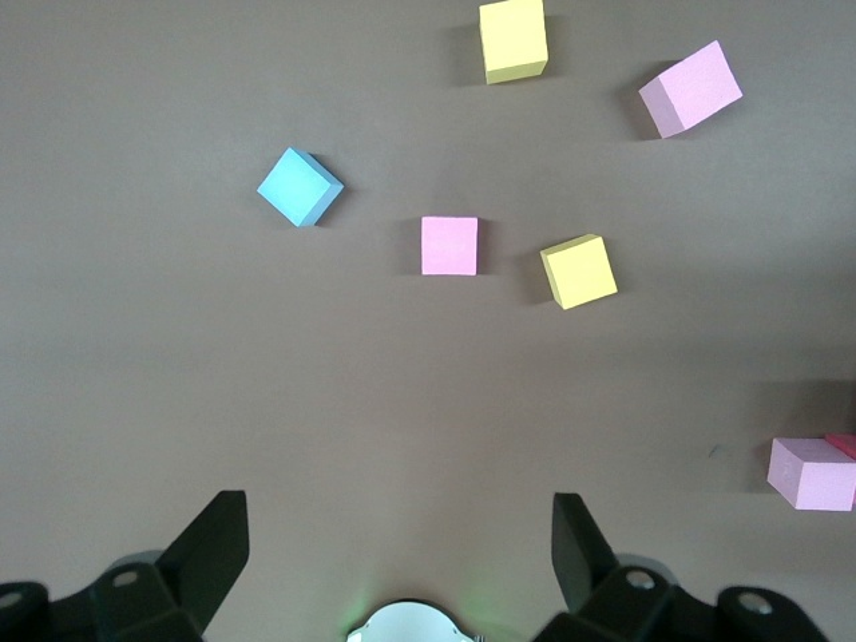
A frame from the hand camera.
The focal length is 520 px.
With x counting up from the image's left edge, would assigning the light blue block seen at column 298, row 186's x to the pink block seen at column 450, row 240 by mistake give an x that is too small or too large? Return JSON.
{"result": "too small"}
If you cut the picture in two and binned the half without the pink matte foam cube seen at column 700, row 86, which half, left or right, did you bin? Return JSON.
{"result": "left"}
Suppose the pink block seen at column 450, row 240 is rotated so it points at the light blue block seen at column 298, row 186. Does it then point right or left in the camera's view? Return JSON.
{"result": "left"}
